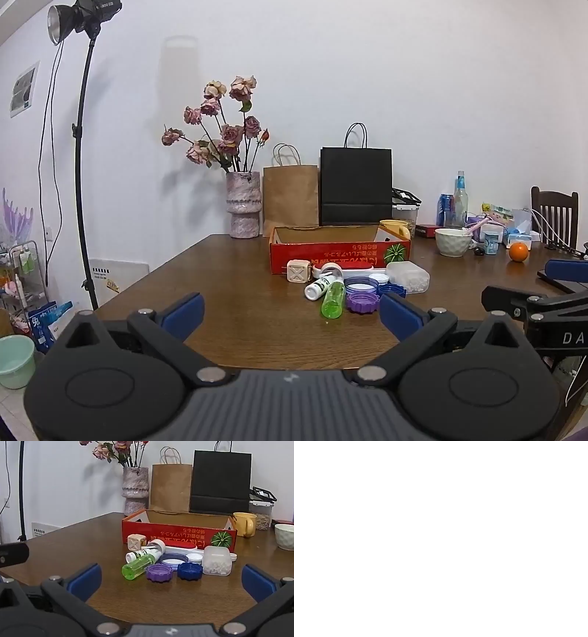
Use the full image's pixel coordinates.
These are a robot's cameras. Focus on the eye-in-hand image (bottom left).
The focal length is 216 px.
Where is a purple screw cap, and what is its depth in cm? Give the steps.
Location: (159, 572)
Edge pixels: (145, 571), (172, 574)
Size in pixels = √((172 - 145)² + (574 - 571)²) = 27 px
Physical size ≈ 5.2 cm
Distance = focal length · physical size / size in pixels = 216 · 5.2 / 27 = 41.6 cm
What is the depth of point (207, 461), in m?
0.895
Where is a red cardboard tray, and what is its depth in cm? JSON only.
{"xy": [172, 534], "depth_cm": 58.9}
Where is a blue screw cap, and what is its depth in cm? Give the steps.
Location: (190, 570)
Edge pixels: (177, 571), (202, 571)
Size in pixels = 202 - 177 = 25 px
Physical size ≈ 5.1 cm
Distance = focal length · physical size / size in pixels = 216 · 5.1 / 25 = 44.1 cm
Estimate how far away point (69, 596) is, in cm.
7.0
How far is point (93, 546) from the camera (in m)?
0.583
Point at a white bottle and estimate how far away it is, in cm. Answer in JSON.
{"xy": [141, 554], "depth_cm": 48.6}
